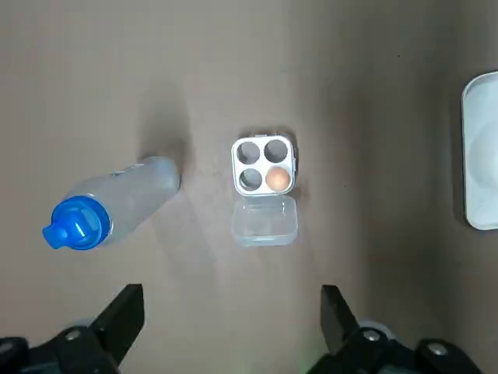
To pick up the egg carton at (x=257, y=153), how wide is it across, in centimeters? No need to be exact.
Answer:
11
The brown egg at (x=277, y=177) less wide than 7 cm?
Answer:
Yes.
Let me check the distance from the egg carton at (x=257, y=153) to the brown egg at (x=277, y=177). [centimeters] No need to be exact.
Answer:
6
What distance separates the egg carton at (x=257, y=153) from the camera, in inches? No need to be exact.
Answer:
21
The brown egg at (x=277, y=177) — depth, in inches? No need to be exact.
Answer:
20
